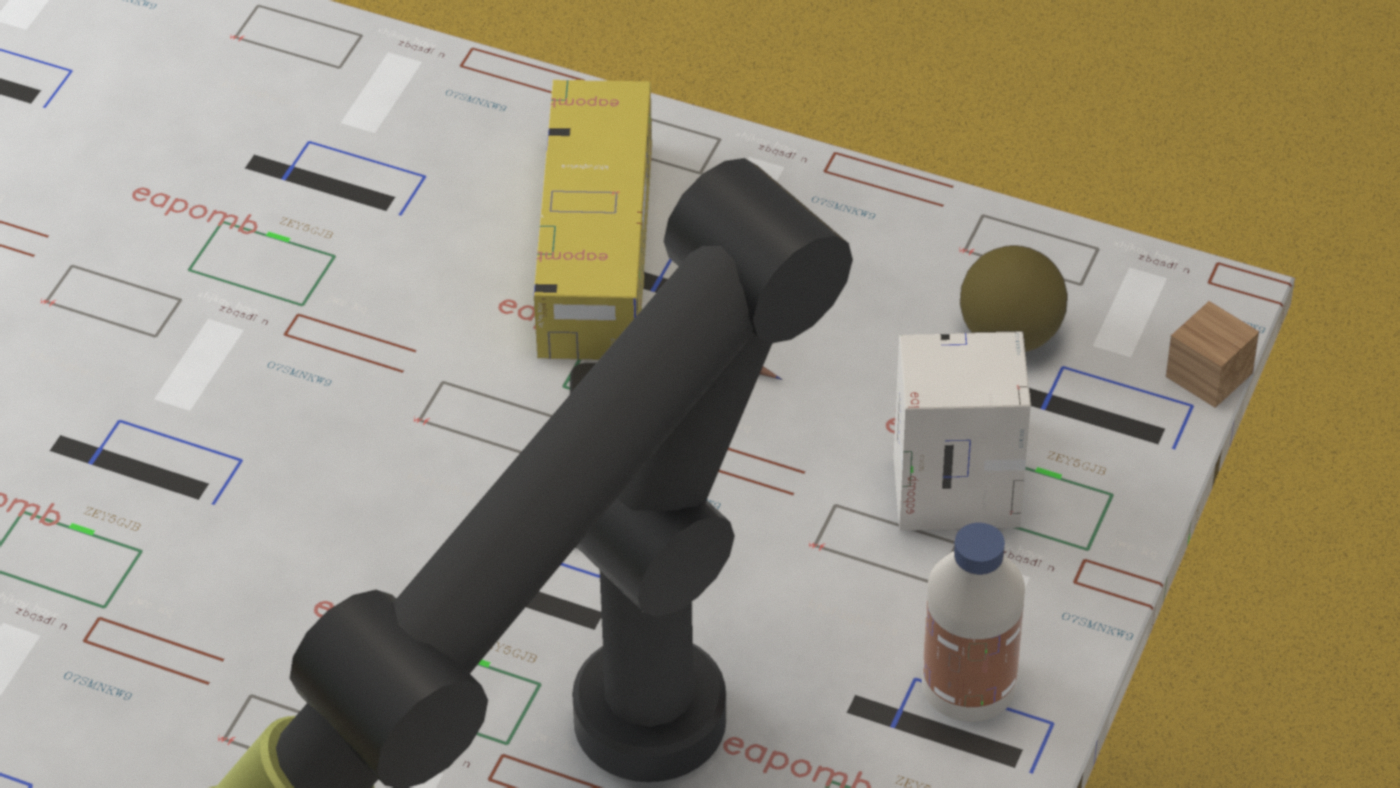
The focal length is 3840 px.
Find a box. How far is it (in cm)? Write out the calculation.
Location: (592, 216)
Edges: (541, 216), (646, 223)
Span in the image = sqrt((646 - 541)^2 + (223 - 216)^2) = 105 px
Actual span ≈ 7.1 cm
Distance = focal length * actual span / span in the image = 3840 * 7.1 / 105 = 259.7 cm
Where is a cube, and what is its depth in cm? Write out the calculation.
Location: (1212, 354)
Edges: (1189, 390), (1234, 317)
Span in the image = sqrt((1234 - 1189)^2 + (390 - 317)^2) = 86 px
Actual span ≈ 5.7 cm
Distance = focal length * actual span / span in the image = 3840 * 5.7 / 86 = 254.5 cm
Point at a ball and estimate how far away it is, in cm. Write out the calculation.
Location: (1014, 295)
Edges: (964, 277), (1065, 312)
Span in the image = sqrt((1065 - 964)^2 + (312 - 277)^2) = 107 px
Actual span ≈ 7.1 cm
Distance = focal length * actual span / span in the image = 3840 * 7.1 / 107 = 254.8 cm
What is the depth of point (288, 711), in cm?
239.9
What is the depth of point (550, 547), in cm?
204.7
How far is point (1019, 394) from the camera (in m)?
2.406
